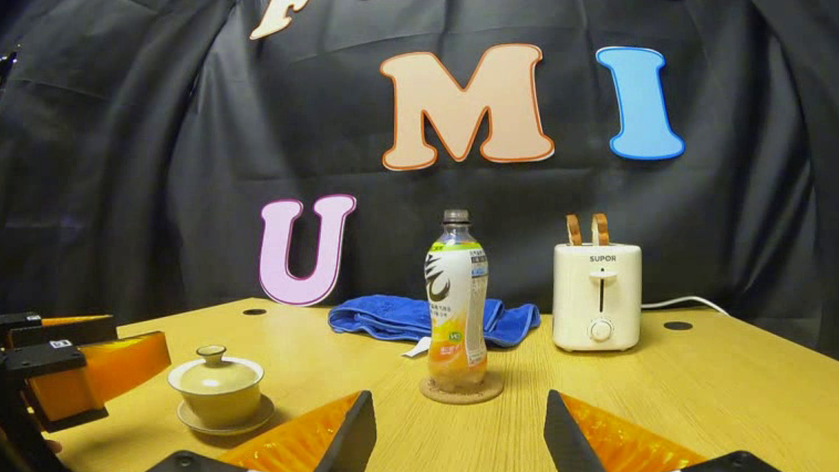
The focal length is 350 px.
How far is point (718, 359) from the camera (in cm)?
39.6
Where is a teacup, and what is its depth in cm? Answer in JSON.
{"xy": [218, 389], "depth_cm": 22.3}
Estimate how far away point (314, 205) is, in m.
0.897
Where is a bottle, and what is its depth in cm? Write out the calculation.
Location: (456, 301)
Edges: (428, 301), (485, 301)
Span in the image = 485 − 428 = 57 px
True span ≈ 6.2 cm
Distance from the camera = focal length × true span / span in the image = 350 × 6.2 / 57 = 38.1 cm
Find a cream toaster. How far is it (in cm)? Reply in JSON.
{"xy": [598, 296], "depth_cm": 47.8}
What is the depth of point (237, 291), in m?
0.923
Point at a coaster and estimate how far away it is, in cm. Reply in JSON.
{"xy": [476, 394], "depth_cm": 37.0}
